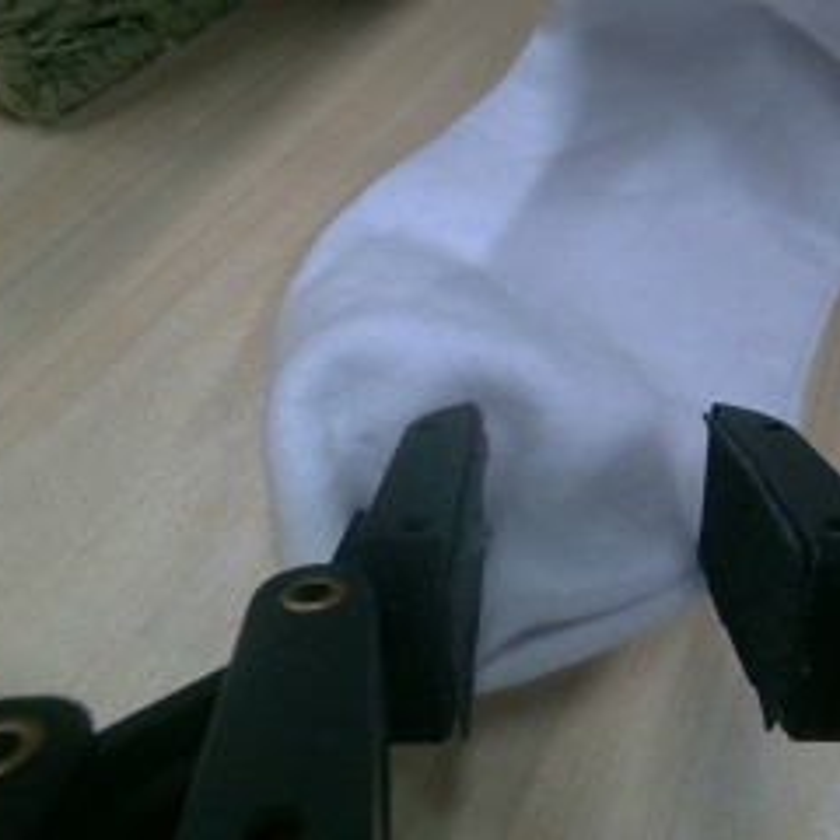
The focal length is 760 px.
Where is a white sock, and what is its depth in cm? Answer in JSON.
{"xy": [579, 274], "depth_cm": 12.9}
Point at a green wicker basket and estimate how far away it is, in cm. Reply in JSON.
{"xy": [29, 54], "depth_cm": 11.7}
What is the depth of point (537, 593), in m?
0.093
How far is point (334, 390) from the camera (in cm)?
9.9
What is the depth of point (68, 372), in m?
0.109
